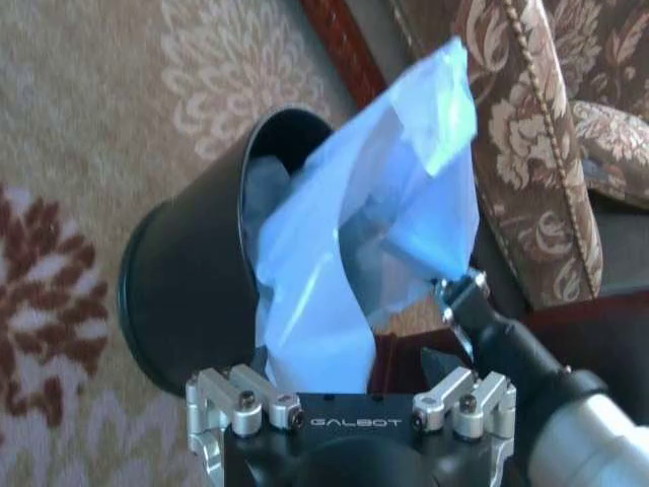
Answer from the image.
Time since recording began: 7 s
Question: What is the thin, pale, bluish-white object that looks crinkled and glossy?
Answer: It is a plastic bag.

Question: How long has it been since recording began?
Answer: It has been 7 seconds since recording began.

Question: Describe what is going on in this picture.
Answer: A pale plastic bag is being pulled out of or fitted into a black bin, with robot grippers close to it. The bin is on a patterned beige carpet, and there is brown floral upholstered furniture beside it.

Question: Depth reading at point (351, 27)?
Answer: about 71.8cm

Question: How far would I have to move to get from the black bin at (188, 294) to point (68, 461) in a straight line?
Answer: about 19.3cm

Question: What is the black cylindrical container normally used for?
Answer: It is normally used for holding rubbish.

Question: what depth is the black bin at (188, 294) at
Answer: about 33.3cm

